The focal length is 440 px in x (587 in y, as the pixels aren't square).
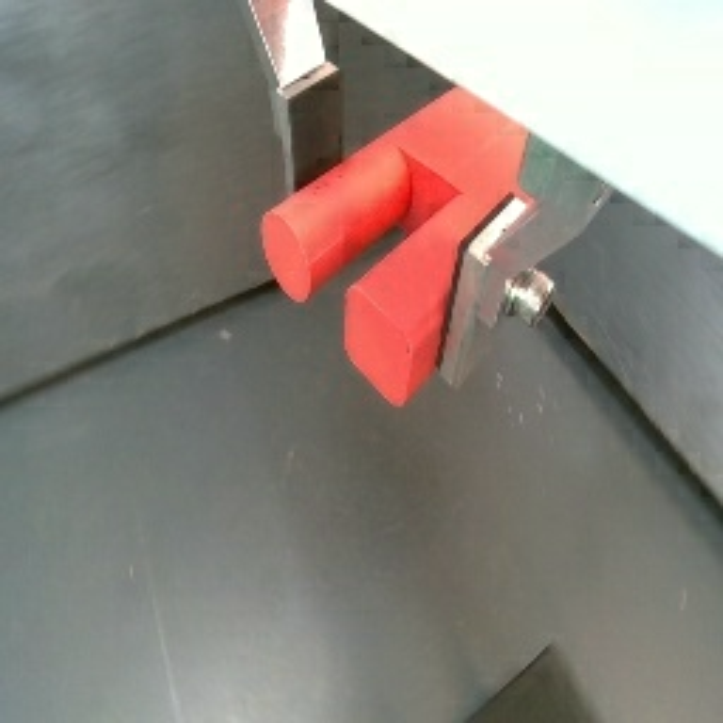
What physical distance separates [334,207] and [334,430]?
0.108 metres

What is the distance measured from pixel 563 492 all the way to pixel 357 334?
14.6 centimetres

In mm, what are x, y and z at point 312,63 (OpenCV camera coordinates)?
(-14, -76, 148)

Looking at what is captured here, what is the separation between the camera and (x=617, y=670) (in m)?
0.185

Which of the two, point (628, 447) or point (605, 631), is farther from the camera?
point (628, 447)

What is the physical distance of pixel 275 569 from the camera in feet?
0.665

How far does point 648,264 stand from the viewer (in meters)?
0.242

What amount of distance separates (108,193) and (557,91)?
24.4cm

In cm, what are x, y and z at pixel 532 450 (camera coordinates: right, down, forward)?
(9.5, 3.4, 23.4)

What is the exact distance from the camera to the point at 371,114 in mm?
289

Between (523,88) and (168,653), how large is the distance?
20.0 cm

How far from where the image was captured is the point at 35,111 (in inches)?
8.90

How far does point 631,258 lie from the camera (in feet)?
0.812

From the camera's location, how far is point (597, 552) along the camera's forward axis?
0.209 m

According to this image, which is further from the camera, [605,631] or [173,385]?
[173,385]

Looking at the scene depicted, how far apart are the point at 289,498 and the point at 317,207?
0.115m

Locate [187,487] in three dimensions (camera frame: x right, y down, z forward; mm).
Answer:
(-83, 46, 220)

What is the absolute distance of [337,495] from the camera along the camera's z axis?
0.220m

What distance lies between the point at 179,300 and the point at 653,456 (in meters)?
0.272

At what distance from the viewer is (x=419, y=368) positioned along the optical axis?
0.130 m

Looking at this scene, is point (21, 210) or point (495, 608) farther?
point (21, 210)
